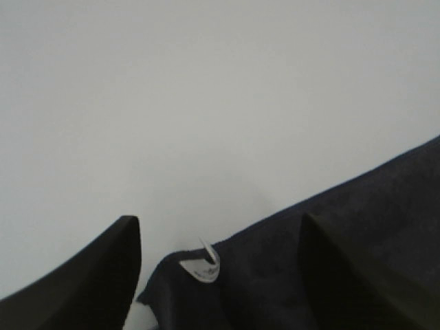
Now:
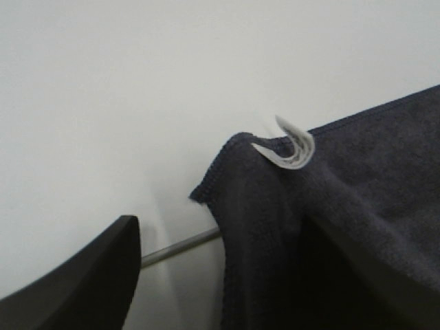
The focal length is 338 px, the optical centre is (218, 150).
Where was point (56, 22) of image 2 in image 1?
[38, 136]
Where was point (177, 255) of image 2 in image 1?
out of view
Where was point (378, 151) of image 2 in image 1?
[285, 248]
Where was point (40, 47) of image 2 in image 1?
[25, 161]
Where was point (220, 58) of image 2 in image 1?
[170, 167]
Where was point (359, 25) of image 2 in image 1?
[279, 133]
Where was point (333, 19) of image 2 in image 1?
[260, 128]
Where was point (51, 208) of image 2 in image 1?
hidden
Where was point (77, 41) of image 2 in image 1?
[55, 155]
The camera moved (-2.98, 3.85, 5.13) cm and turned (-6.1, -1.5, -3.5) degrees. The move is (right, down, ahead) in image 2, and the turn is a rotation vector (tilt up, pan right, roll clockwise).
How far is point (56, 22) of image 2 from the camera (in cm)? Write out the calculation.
Same point in image 1: (38, 136)
Lens distortion: small
With the camera's turn undone = (38, 136) rotated by (6.1, 1.5, 3.5) degrees = (49, 89)
Parallax in y = 89 - 22 = 67 px
Pixels from centre = 89 - 150 = -61 px
Depth = (focal length * move down - pixels from centre * move ahead) / parallax = (338 * 3.85 - (-61) * 5.13) / 67 = (1301.3 - (-312.93)) / 67 = 1614.23 / 67 = 24.1 cm
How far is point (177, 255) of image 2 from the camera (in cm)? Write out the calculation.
Same point in image 1: out of view, so can't triangulate
Depth ~ 13.4 cm
